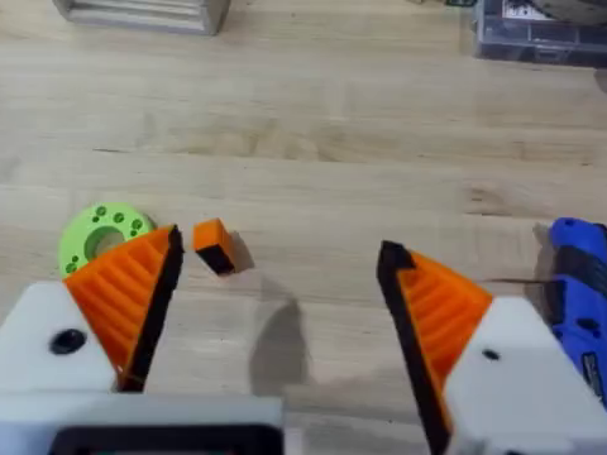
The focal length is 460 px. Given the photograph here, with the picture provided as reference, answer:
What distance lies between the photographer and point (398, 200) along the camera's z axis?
1.419 feet

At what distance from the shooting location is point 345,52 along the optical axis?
48.9cm

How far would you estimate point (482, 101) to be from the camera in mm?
463

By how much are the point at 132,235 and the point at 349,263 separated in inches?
7.82

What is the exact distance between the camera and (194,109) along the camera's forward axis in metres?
0.472

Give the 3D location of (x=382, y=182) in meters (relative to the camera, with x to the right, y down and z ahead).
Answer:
(0.074, -0.042, 0.439)

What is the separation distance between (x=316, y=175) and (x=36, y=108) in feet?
1.028

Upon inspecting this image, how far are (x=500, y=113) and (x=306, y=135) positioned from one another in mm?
188

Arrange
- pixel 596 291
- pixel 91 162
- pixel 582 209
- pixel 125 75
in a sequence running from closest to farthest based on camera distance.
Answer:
pixel 596 291 → pixel 582 209 → pixel 91 162 → pixel 125 75

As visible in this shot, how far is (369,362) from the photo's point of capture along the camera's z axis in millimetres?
387

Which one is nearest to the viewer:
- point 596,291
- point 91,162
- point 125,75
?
point 596,291

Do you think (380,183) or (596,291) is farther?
(380,183)

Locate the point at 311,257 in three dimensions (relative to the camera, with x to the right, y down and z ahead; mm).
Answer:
(7, 27, 418)

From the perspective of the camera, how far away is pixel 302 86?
47.6 cm

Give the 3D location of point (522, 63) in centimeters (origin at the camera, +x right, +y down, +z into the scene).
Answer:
(21.9, -16.5, 47.6)

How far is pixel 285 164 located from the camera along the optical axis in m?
0.448

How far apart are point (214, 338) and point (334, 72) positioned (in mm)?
291

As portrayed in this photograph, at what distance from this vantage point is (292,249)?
0.420 m

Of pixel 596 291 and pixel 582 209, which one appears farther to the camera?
pixel 582 209

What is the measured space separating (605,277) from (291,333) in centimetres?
24.7

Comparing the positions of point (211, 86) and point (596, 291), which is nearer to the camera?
point (596, 291)

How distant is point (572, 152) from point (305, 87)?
0.259 metres

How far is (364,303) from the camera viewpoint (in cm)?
40.3
